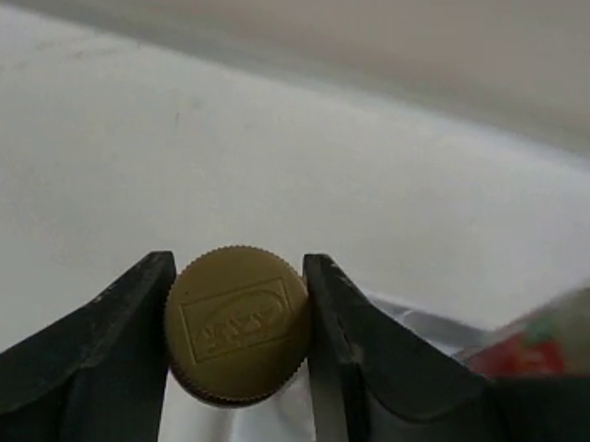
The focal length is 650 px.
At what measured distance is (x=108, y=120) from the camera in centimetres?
47.8

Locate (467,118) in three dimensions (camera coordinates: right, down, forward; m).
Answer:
(0.150, -0.089, 0.570)

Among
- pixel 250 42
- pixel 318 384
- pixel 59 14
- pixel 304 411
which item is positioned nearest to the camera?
pixel 318 384

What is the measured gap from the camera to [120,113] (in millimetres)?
483

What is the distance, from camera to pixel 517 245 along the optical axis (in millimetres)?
521

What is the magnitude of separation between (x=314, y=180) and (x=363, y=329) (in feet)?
1.330

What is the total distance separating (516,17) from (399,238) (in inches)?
7.50

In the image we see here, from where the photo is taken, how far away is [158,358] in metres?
0.130

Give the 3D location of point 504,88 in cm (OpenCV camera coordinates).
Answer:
(18.1, -11.5, 56.7)

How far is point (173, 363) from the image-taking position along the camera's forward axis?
118 mm

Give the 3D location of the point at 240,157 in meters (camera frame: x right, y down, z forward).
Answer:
(-0.042, -0.049, 0.493)

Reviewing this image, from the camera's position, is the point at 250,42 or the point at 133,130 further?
the point at 250,42

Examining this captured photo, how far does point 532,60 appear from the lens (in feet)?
1.750

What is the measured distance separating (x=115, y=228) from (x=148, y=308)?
1.104 ft

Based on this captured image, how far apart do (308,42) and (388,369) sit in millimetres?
509

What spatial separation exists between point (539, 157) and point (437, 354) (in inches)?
20.56

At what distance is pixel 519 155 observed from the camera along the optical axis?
22.22 inches

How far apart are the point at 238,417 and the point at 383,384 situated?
0.348m

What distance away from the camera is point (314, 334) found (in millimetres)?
125

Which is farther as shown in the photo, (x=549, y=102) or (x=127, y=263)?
(x=549, y=102)

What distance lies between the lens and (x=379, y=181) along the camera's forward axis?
1.687ft

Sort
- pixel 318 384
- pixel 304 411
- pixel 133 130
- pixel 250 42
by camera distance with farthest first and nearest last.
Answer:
pixel 250 42, pixel 133 130, pixel 304 411, pixel 318 384

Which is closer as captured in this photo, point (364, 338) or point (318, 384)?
point (364, 338)
